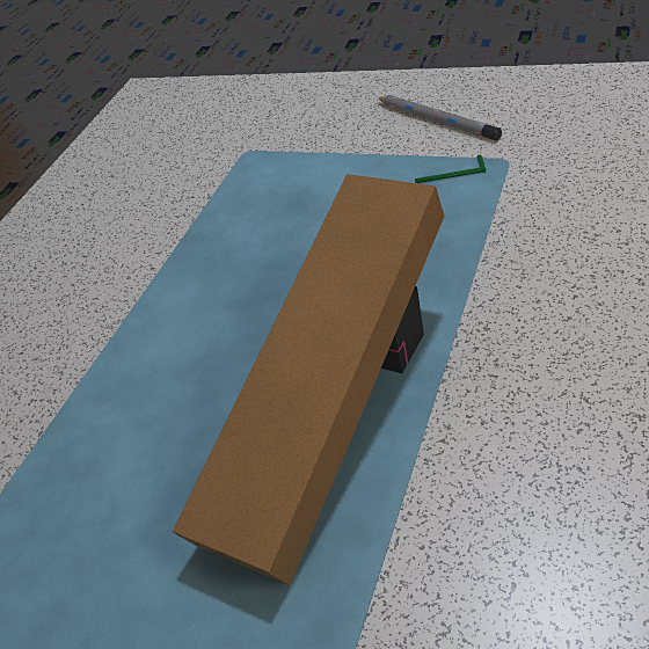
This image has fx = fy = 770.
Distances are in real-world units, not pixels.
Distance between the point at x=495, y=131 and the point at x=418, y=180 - 8.6 centimetres
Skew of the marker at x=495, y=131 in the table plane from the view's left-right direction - 45 degrees
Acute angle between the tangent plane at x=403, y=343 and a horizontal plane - 90 degrees
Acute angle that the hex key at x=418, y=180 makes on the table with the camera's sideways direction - 1 degree
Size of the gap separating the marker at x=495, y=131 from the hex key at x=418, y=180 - 2.6 centimetres
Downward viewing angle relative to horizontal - 43 degrees
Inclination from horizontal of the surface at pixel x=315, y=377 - 16 degrees
